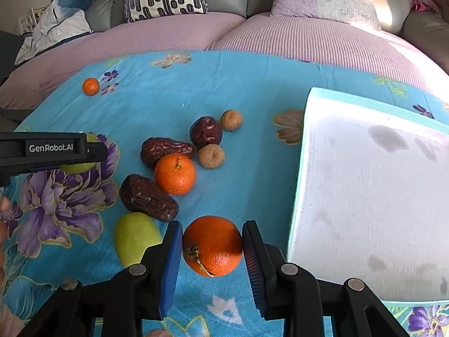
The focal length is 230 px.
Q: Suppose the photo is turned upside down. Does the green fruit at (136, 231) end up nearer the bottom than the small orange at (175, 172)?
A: no
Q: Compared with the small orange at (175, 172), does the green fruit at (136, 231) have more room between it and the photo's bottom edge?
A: no
